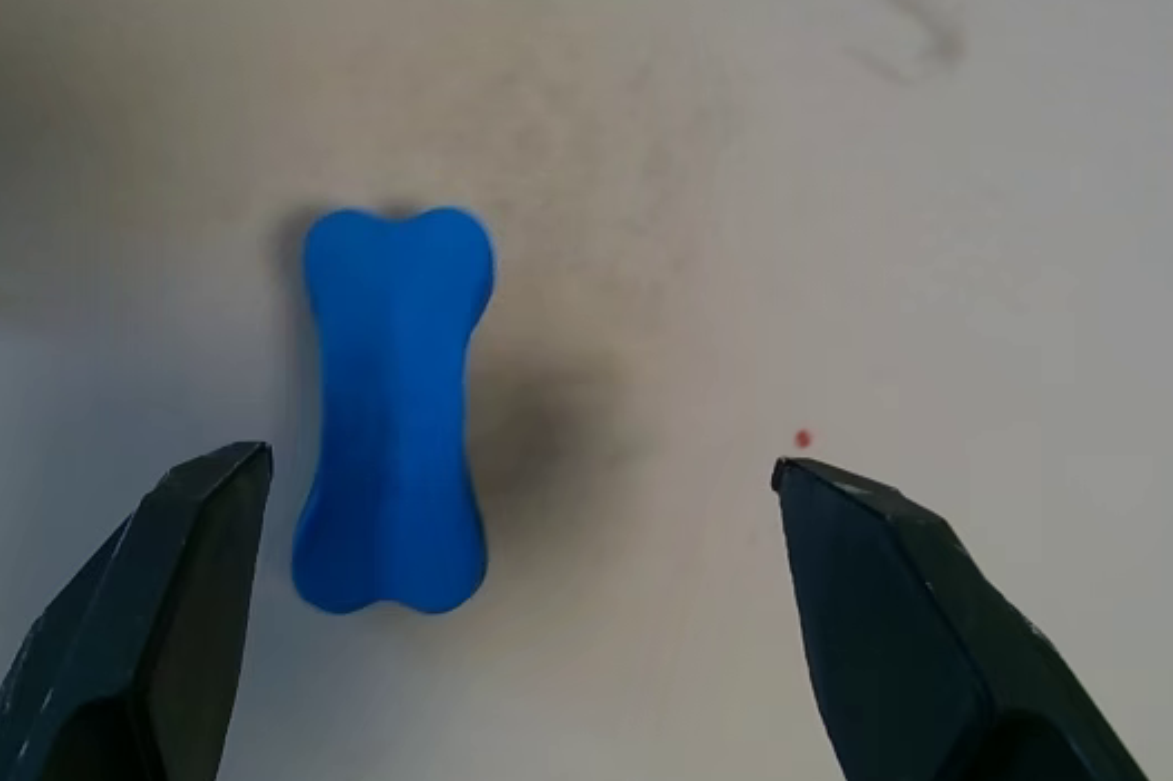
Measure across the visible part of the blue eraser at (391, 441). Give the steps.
Physical size ≈ 6.7 cm
Edges: (387, 600), (398, 217)
Apparent size = sqrt((398 - 387)^2 + (600 - 217)^2) = 383 px
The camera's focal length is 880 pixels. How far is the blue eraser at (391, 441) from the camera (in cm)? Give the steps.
Distance = focal length * physical size / apparent size = 880 * 6.7 / 383 = 15.4 cm
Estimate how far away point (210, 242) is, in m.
0.160
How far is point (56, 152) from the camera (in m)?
0.162
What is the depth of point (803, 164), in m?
0.166
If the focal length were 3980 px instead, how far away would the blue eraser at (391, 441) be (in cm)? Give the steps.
Distance = focal length * physical size / apparent size = 3980 * 6.7 / 383 = 69.6 cm
